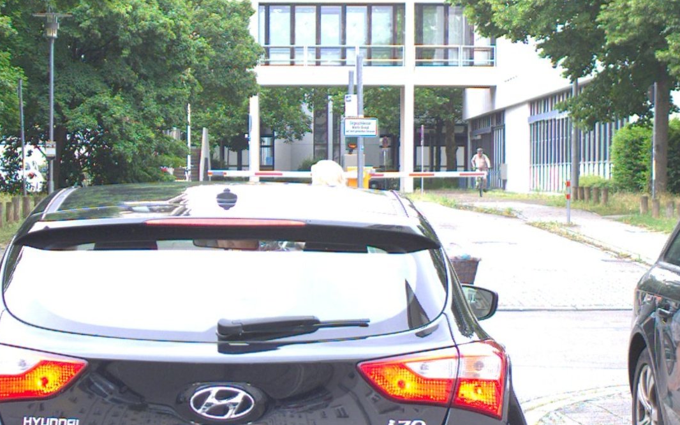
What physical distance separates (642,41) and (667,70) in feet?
21.1

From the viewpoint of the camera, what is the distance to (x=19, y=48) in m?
57.1

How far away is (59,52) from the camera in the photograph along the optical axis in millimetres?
57614

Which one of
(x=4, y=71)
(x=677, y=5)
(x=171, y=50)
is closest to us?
(x=677, y=5)

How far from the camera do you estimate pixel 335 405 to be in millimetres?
5664

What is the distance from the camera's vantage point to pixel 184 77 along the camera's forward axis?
2356 inches

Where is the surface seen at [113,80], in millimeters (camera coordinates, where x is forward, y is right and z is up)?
(57918, -6004, 3493)

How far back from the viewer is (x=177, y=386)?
565cm

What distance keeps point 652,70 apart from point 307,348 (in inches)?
1893

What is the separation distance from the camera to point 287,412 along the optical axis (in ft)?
18.5

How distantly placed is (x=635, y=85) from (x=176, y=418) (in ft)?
162

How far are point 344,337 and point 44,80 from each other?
52466 mm

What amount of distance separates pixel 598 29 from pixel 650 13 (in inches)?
195

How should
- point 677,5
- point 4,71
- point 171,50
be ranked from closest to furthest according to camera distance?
point 677,5, point 4,71, point 171,50

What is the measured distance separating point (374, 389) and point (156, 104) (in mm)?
53437

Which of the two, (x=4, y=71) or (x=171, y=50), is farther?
(x=171, y=50)

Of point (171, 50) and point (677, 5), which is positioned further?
point (171, 50)

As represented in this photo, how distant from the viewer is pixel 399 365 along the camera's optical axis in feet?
19.1

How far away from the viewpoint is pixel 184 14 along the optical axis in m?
59.0

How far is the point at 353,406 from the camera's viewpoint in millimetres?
5680

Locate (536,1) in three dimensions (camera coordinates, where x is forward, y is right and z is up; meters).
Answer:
(49.59, 4.44, 4.73)

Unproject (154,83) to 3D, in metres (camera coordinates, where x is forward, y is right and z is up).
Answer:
(59.21, -5.04, 3.47)
